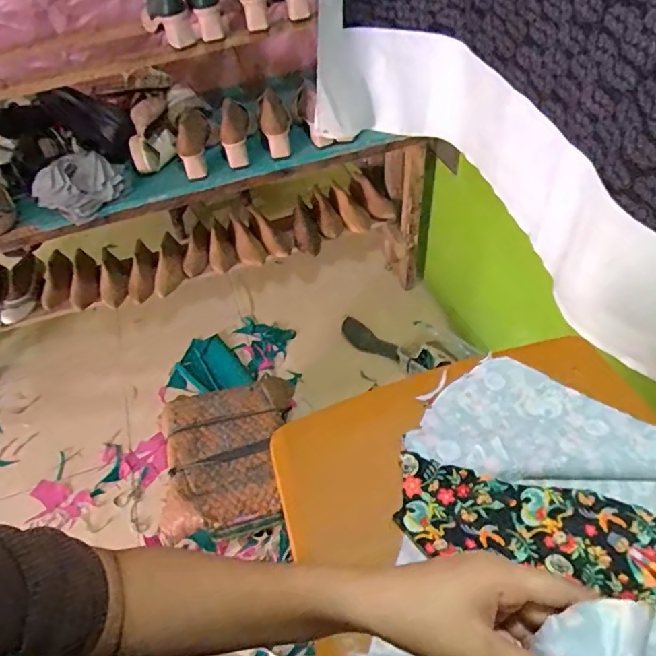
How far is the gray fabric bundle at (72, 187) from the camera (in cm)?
120.0
